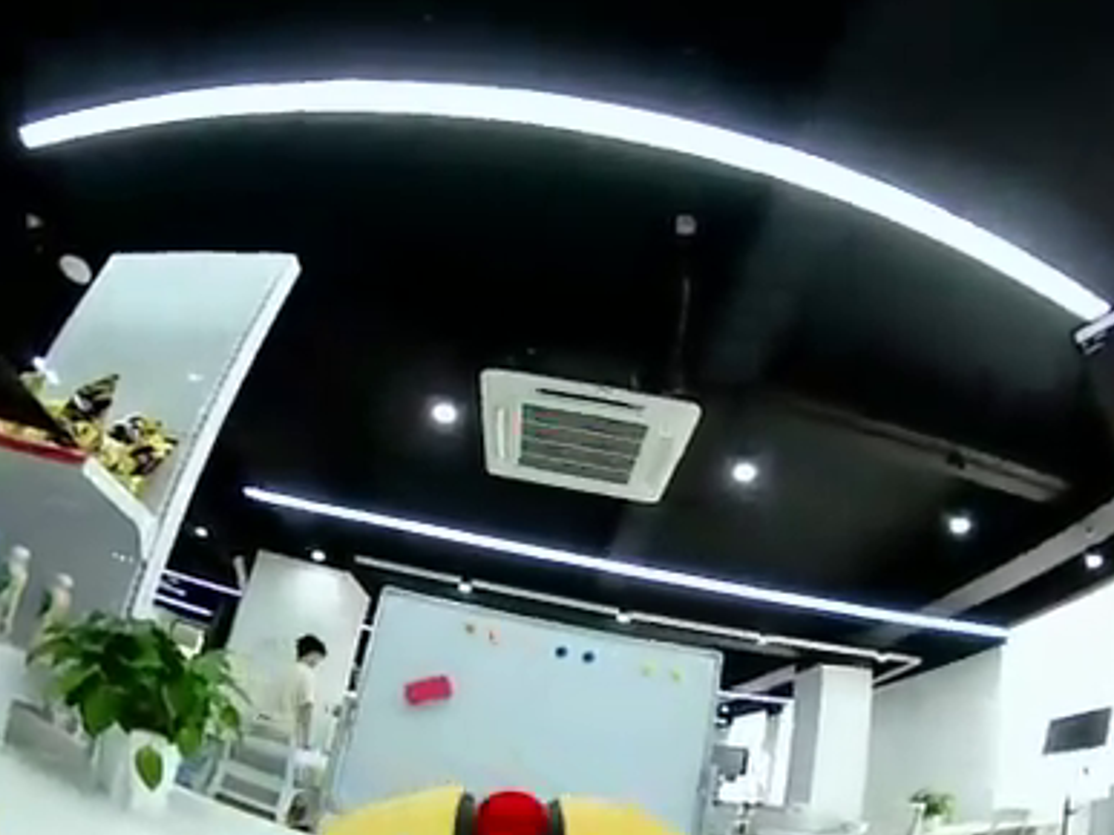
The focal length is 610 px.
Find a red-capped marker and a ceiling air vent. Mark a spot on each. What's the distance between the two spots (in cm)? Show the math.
Red-capped marker: pixel (510, 819), depth ≈ 10.1 cm
Ceiling air vent: pixel (562, 433), depth ≈ 279.6 cm
Difference across the image ≈ 43.9 cm
Depth difference = 279.6 − 10.1 = 269.5 cm
Total distance = √(difference across the image² + depth difference²) = √(43.9² + 269.5²) = 273.1 cm
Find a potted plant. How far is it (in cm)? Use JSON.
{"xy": [154, 703], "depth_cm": 74.9}
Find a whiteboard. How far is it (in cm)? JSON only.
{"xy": [557, 706], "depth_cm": 140.0}
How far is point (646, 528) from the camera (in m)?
4.535
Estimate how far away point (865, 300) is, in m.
2.414
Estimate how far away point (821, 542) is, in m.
4.251
